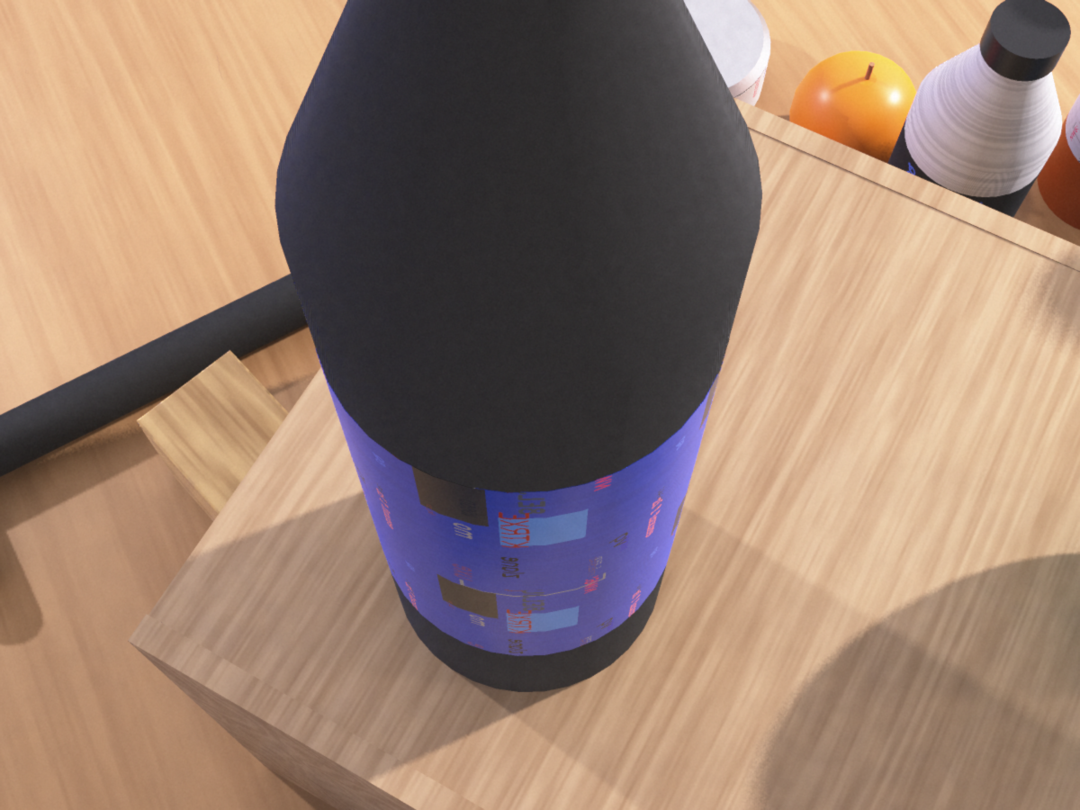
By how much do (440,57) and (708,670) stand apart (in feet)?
0.792

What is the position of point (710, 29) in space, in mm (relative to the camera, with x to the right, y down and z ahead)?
(86, -190, 665)

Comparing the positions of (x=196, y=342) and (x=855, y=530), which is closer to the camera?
(x=855, y=530)

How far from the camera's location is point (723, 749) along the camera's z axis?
351mm

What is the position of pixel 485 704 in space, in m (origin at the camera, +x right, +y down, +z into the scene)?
(-0.015, 0.081, 0.356)

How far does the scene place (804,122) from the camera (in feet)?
2.087

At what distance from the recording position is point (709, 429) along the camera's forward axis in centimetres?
39.1

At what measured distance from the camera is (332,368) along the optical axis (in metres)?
0.213

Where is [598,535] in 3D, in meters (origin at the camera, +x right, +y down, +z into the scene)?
(0.011, 0.025, 0.250)

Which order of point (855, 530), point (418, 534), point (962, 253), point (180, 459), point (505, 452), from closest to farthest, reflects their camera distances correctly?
1. point (505, 452)
2. point (418, 534)
3. point (855, 530)
4. point (962, 253)
5. point (180, 459)

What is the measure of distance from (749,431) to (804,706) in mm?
82

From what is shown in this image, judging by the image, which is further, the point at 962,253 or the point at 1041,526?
the point at 962,253

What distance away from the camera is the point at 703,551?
0.375 m

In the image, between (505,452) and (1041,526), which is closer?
(505,452)

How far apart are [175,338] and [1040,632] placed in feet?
1.303

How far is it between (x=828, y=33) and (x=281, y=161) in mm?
565

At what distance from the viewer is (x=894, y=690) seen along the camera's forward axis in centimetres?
35.8

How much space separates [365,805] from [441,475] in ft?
0.794

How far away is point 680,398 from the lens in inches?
8.38

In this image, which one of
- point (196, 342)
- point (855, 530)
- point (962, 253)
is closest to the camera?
point (855, 530)

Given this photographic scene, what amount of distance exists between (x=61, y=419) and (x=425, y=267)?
17.95 inches

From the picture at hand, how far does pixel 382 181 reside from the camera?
172 millimetres

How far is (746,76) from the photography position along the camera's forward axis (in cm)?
65.2
